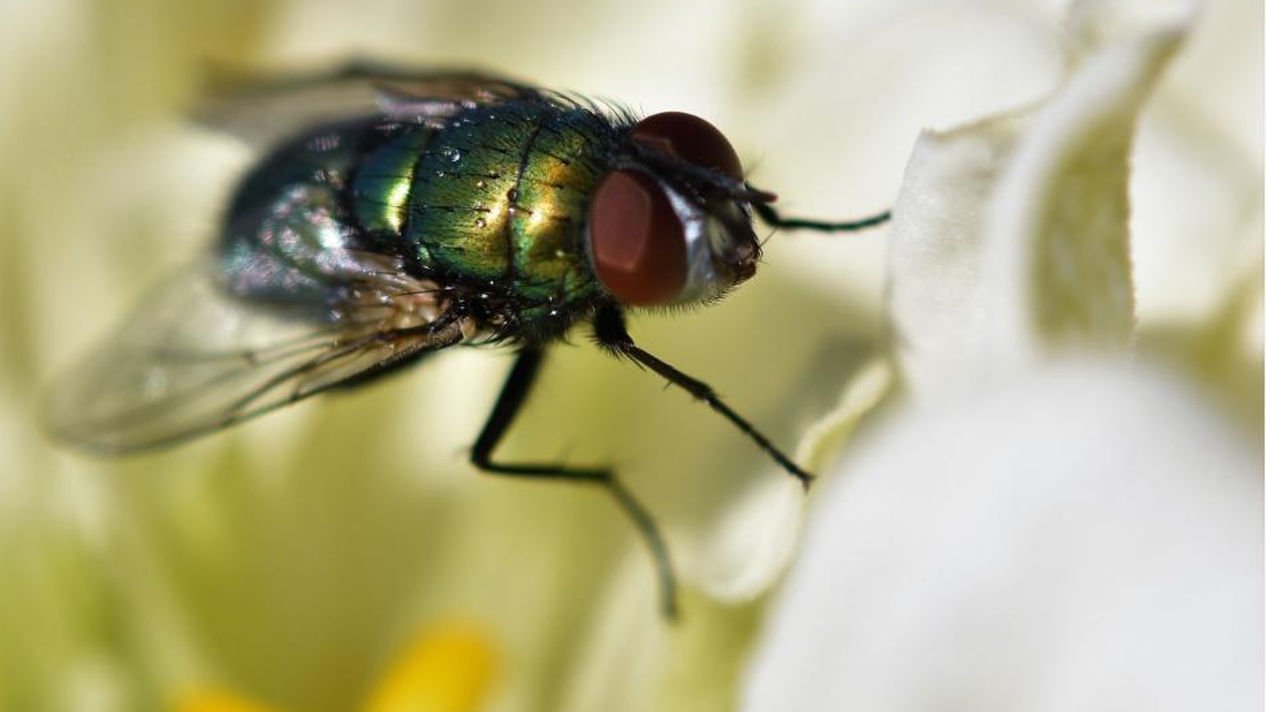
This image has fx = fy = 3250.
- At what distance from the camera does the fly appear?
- 4.2 cm.
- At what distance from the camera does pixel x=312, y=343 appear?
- 4.3 cm.
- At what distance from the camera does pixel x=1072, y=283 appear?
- 3.4 cm.
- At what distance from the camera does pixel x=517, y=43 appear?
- 4.9 cm.
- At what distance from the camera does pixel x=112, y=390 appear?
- 4.5 cm.
